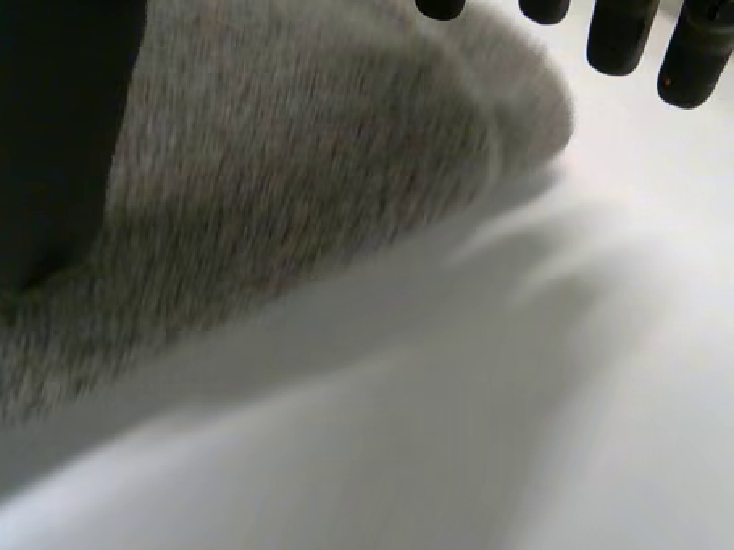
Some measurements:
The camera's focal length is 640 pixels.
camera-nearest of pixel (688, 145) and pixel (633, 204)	Pixel (633, 204)
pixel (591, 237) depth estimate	230 millimetres
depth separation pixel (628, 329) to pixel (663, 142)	123 millimetres
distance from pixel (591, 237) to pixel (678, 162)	115 millimetres
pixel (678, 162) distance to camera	307 millimetres
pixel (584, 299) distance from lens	202 millimetres
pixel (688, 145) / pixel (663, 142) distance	18 millimetres
